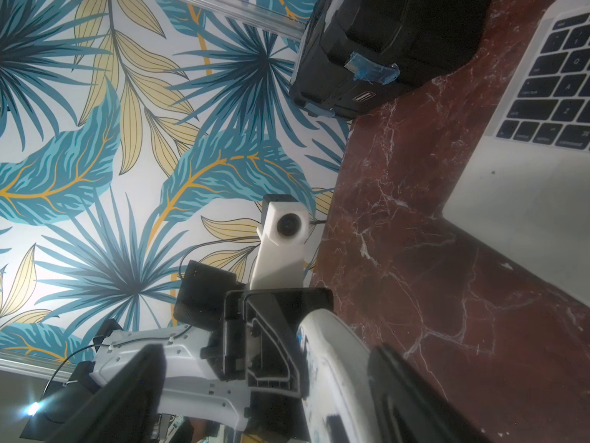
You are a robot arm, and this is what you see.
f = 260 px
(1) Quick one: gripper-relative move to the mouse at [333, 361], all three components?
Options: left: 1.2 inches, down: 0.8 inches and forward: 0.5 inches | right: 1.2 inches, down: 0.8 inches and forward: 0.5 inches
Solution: right: 1.2 inches, down: 0.8 inches and forward: 0.5 inches
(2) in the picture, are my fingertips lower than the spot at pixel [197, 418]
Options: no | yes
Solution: no
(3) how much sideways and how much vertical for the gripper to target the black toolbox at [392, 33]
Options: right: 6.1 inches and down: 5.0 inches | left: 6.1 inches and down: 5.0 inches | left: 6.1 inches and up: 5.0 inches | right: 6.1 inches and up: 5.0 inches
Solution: right: 6.1 inches and up: 5.0 inches
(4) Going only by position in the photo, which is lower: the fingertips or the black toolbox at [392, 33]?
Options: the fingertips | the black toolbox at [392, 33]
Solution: the fingertips
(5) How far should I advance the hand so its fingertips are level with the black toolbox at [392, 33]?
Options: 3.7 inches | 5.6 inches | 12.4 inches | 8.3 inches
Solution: 12.4 inches
